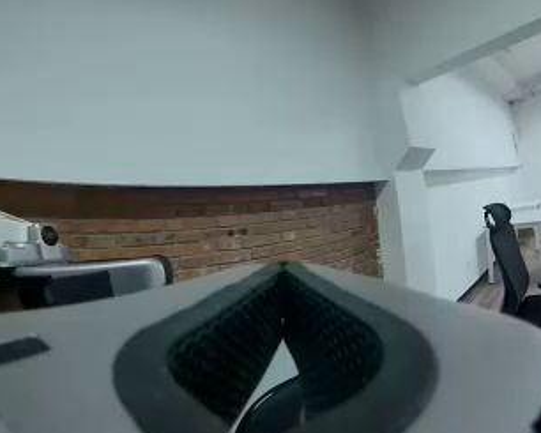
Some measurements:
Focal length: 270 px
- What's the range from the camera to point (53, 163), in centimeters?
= 86.2
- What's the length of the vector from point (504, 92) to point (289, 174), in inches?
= 238.0
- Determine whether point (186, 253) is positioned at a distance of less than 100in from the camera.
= yes
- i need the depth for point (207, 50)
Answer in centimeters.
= 114.5
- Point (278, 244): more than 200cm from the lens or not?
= no
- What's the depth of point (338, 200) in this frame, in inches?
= 69.5
